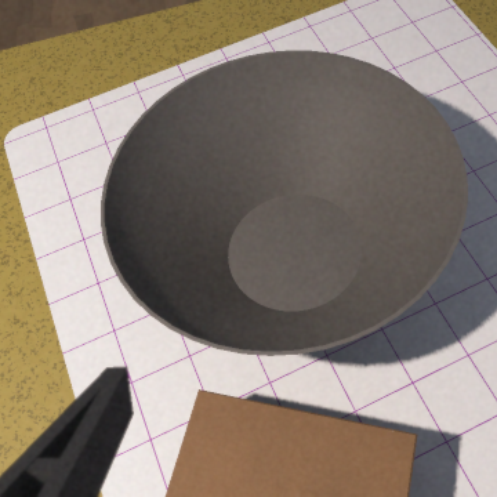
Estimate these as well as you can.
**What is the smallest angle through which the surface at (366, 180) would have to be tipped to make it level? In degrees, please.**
51°

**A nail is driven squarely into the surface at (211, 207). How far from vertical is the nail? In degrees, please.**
50°

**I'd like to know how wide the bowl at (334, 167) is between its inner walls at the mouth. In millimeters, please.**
165 mm

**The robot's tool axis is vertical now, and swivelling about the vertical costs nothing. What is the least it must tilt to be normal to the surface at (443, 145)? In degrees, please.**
65°

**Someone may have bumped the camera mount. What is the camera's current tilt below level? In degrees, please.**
59°

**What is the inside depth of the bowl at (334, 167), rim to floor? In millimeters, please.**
64 mm

